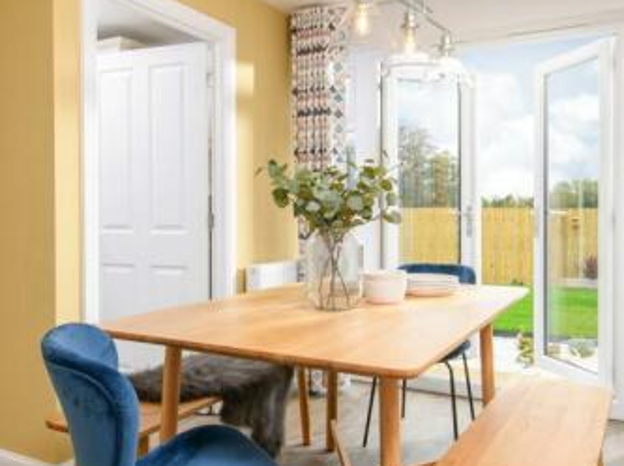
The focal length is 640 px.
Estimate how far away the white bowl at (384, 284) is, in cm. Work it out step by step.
Edges: (362, 287), (407, 287)
Physical size ≈ 15.7 cm
Apparent size = 407 - 362 = 45 px
Depth = focal length · physical size / apparent size = 640 · 15.7 / 45 = 223.3 cm
